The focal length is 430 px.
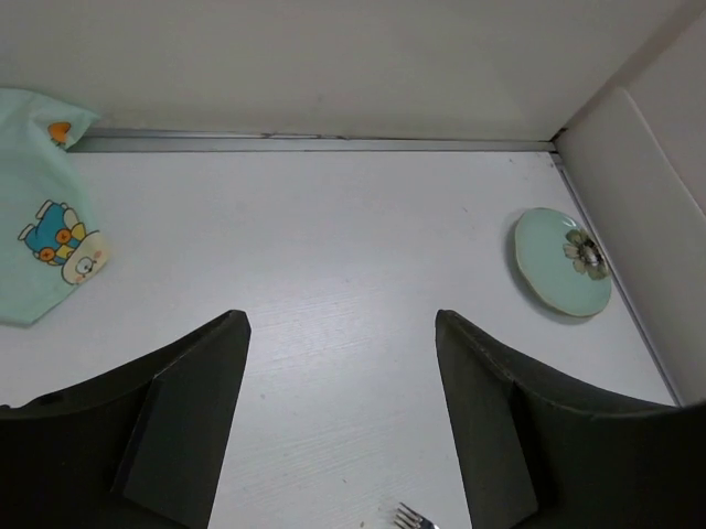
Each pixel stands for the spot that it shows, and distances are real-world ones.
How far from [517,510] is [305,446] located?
430mm

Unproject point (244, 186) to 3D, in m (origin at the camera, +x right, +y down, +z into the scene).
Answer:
(-0.150, -0.113, 0.578)

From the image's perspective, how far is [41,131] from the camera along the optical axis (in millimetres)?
453

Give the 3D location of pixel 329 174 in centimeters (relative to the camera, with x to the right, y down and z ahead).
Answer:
(-4.0, -14.2, 63.8)

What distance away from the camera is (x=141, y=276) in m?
0.48

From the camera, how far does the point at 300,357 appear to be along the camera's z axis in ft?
1.67

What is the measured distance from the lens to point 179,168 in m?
0.56

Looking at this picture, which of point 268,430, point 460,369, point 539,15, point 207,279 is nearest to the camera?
point 460,369

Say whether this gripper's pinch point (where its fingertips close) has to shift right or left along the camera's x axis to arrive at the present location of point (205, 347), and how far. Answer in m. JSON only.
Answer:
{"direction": "left", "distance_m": 0.032}

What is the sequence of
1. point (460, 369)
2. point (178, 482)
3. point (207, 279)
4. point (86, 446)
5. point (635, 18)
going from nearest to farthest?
point (86, 446)
point (178, 482)
point (460, 369)
point (207, 279)
point (635, 18)

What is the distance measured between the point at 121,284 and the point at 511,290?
53.8 centimetres

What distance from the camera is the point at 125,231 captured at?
0.50m

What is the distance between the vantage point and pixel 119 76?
19.04 inches

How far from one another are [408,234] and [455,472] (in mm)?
326

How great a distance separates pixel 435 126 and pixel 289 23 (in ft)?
1.10

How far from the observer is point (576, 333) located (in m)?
0.68

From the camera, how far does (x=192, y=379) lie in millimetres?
99

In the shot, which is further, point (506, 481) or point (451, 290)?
point (451, 290)

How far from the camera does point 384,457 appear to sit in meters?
0.50

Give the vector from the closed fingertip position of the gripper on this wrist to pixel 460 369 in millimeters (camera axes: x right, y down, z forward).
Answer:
(33, 10, -36)

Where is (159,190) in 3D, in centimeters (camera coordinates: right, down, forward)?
(-24.5, -10.0, 53.4)

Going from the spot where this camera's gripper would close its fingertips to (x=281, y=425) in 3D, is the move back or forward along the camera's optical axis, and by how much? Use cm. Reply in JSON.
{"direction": "forward", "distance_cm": 32.2}

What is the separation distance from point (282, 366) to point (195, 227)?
20.1 centimetres

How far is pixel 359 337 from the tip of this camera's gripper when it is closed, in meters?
0.40

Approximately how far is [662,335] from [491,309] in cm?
36.5

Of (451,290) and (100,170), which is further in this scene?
(451,290)

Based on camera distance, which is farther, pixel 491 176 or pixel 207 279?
pixel 491 176
